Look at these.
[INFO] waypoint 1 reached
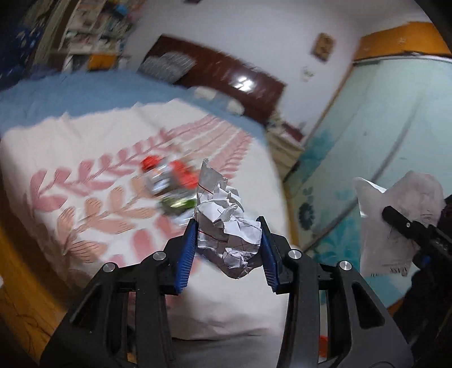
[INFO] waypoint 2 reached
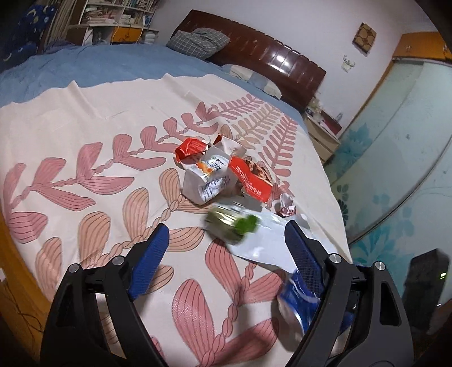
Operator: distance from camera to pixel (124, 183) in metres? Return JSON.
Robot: {"result_m": 0.20}
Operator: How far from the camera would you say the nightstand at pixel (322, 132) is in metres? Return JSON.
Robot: {"result_m": 1.56}
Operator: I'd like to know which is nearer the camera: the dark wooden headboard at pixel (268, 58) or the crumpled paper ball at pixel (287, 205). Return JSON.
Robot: {"result": "crumpled paper ball"}
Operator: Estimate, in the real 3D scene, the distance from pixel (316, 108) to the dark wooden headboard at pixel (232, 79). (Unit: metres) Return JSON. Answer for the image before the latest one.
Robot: {"result_m": 1.16}
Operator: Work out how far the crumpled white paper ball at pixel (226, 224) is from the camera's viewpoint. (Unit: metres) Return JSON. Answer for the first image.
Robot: {"result_m": 0.11}
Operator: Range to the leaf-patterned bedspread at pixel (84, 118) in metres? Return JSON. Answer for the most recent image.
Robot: {"result_m": 0.24}
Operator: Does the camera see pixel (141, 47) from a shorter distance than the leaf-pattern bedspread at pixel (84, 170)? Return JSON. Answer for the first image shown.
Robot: {"result": false}
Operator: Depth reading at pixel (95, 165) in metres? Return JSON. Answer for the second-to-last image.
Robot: {"result_m": 0.32}
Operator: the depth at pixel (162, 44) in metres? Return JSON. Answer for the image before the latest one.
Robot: {"result_m": 1.65}
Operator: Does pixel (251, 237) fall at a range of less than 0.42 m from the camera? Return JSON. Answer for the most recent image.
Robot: {"result": true}
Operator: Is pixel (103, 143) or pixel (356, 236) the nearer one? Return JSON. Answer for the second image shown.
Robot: {"result": "pixel (103, 143)"}
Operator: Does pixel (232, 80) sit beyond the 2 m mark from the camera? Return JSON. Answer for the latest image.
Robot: {"result": false}
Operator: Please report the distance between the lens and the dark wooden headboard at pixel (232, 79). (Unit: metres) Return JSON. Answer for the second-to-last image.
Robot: {"result_m": 1.81}
